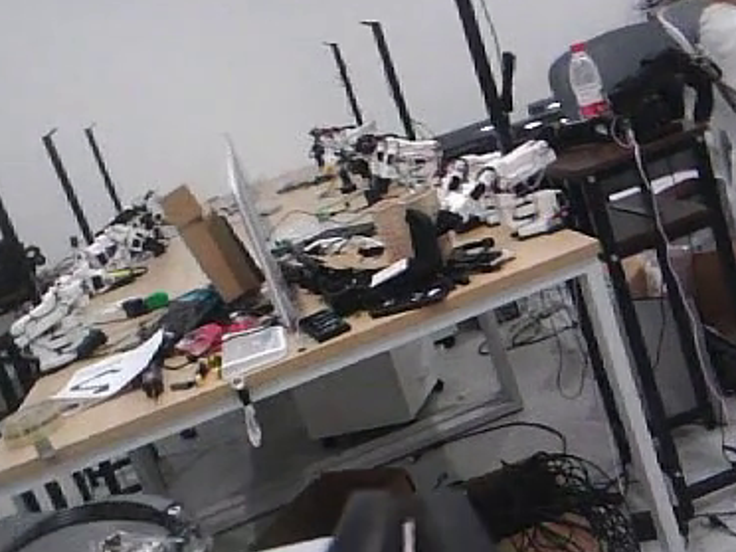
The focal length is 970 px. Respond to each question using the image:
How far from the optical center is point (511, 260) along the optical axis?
6.096ft

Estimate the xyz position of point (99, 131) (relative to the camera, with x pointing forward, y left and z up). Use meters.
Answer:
(4.371, 1.180, 0.636)

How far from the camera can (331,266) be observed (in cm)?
223.1

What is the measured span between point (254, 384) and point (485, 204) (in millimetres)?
634

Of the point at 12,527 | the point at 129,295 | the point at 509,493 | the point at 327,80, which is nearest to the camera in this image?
the point at 12,527

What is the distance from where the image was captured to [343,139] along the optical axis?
375.6cm

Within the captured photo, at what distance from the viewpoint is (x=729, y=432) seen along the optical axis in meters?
2.360

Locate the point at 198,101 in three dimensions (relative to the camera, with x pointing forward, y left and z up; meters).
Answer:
(4.389, 0.752, 0.775)

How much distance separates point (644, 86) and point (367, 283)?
707mm

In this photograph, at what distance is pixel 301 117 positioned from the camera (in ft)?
14.601

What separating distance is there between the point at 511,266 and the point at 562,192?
28.3cm

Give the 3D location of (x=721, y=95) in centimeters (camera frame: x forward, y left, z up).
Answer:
(227.0, -82.9, 42.2)

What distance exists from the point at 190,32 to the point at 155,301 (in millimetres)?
2157

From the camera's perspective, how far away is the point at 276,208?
367.9 cm

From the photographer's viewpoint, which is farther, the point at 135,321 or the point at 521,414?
the point at 521,414

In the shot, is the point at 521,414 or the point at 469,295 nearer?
the point at 469,295

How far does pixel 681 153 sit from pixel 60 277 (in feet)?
5.100

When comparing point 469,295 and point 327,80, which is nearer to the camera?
point 469,295

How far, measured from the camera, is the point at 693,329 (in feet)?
7.772

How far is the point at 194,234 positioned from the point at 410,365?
122.1 centimetres

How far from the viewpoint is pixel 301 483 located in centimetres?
299.5

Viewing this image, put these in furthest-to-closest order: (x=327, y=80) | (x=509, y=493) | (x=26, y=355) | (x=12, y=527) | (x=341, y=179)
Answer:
(x=327, y=80) → (x=341, y=179) → (x=26, y=355) → (x=509, y=493) → (x=12, y=527)

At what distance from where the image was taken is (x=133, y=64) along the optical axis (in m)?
4.329
